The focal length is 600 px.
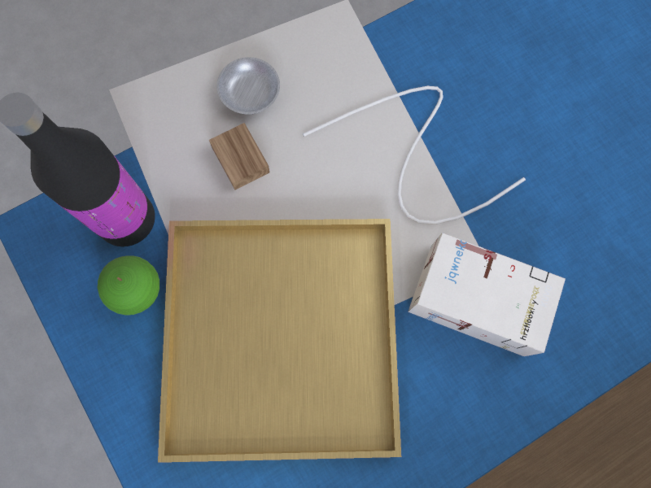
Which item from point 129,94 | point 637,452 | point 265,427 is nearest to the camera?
point 265,427

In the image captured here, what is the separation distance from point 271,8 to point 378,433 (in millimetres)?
1519

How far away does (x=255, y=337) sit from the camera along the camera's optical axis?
738 millimetres

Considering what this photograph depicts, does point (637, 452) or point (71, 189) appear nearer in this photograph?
point (71, 189)

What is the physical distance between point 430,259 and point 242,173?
259 millimetres

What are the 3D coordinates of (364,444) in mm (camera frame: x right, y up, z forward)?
(46, -236, 711)

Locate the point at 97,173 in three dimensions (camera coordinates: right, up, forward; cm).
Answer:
(-22.0, 6.8, 58.2)

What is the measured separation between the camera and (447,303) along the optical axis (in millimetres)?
691

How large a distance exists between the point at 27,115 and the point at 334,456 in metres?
0.47

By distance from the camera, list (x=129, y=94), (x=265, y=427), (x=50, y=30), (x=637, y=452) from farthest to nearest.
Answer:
(x=50, y=30) > (x=637, y=452) > (x=129, y=94) > (x=265, y=427)

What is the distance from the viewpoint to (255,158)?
0.77 metres

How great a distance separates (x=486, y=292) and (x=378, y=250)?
14.6cm

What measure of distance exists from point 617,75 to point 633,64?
30mm

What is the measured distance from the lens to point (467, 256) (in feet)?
2.31

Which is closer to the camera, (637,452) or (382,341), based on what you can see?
(382,341)

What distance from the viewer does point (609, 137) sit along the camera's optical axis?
2.697 ft

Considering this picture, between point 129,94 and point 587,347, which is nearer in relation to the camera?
point 587,347

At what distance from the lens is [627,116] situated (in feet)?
2.73

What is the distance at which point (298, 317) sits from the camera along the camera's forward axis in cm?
74.5

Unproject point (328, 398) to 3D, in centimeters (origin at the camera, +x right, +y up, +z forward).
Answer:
(0.3, -18.5, 72.2)

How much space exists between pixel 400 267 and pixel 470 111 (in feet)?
0.79

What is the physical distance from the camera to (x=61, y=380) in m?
1.58

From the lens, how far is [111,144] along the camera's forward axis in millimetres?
1746
